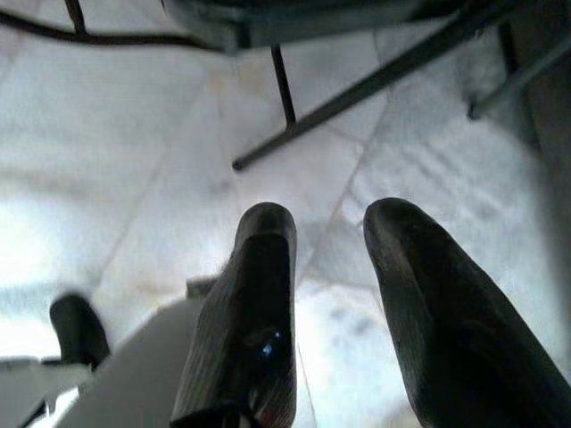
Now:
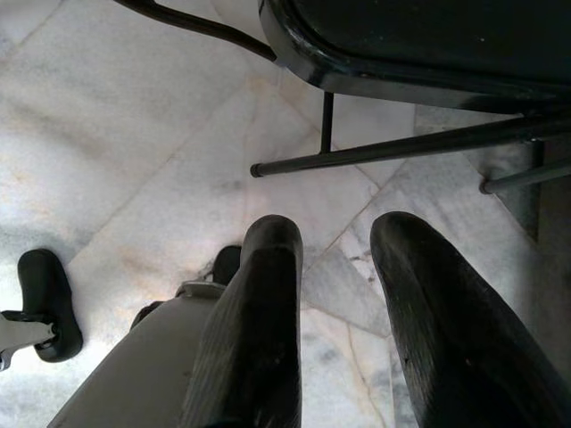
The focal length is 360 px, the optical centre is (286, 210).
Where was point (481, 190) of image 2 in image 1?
[470, 117]
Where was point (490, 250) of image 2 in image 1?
[497, 175]
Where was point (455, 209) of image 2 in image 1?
[448, 144]
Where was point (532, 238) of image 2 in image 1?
[536, 150]
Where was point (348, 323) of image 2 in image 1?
[373, 290]
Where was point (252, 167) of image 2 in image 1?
[233, 162]
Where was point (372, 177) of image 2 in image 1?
[354, 137]
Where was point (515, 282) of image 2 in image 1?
[531, 200]
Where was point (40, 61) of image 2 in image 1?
[7, 123]
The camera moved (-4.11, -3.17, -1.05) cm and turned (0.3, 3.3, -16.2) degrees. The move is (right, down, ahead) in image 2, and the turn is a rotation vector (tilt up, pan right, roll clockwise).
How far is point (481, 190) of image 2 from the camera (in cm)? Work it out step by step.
Same point in image 1: (470, 117)
Lens distortion: small
With the camera's turn undone = (470, 117) rotated by (-0.3, -3.3, 16.2) degrees = (462, 172)
Shift in x = 462 - 481 = -19 px
Pixels from centre = 462 - 286 = 176 px
Depth = (focal length * move right - pixels from centre * move ahead) / shift = (360 * (-4.11) - 176 * (-1.05)) / (-19) = (-1479.6 - (-184.8)) / (-19) = -1294.8 / (-19) = 68.1 cm
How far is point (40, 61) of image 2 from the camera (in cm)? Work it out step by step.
Same point in image 1: (7, 123)
Lens distortion: small
With the camera's turn undone = (7, 123) rotated by (-0.3, -3.3, 16.2) degrees = (11, 40)
Shift in x = 11 - 40 = -29 px
Pixels from centre = 11 - 286 = -275 px
Depth = (focal length * move right - pixels from centre * move ahead) / shift = (360 * (-4.11) - (-275) * (-1.05)) / (-29) = (-1479.6 - 288.75) / (-29) = -1768.35 / (-29) = 61.0 cm
